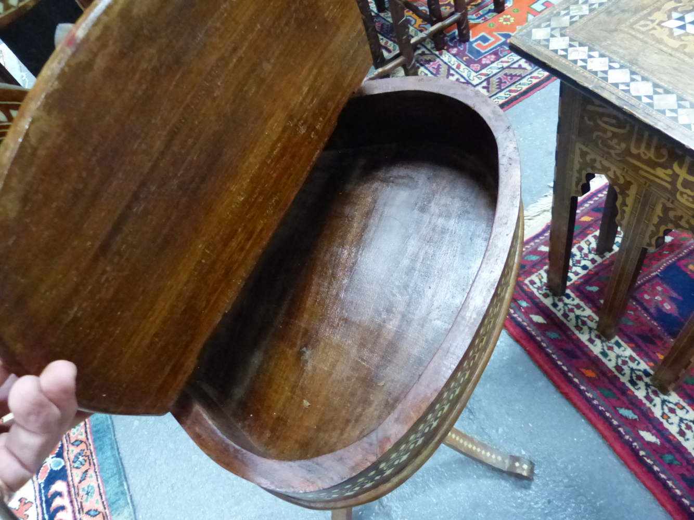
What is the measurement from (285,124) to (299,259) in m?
0.23

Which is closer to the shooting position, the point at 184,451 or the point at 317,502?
the point at 317,502

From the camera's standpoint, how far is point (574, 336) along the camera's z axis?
1.16 m

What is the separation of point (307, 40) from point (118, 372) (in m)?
0.48

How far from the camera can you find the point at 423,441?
47 centimetres

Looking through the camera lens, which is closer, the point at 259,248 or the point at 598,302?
the point at 259,248

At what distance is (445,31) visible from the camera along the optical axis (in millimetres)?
1979

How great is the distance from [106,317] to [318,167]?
49cm

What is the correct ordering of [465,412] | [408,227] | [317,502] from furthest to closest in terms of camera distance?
1. [465,412]
2. [408,227]
3. [317,502]

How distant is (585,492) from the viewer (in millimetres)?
970

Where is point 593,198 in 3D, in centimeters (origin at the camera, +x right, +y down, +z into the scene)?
(74, -19, 136)

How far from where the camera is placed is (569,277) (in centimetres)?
125

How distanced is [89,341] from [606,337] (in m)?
1.14

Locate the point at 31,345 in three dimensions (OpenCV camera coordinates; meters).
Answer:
(-0.29, 0.08, 0.41)

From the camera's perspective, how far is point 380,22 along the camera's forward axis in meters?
2.17

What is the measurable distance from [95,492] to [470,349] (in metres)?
1.18

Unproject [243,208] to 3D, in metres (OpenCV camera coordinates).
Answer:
(-0.14, -0.07, 0.59)

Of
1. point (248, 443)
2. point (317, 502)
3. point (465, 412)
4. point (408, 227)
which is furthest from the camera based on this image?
point (465, 412)

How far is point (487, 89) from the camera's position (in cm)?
171

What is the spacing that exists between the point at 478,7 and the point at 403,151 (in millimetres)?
1627

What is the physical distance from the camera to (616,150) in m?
0.74

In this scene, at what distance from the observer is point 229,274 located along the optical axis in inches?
23.5

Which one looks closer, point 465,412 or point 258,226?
point 258,226
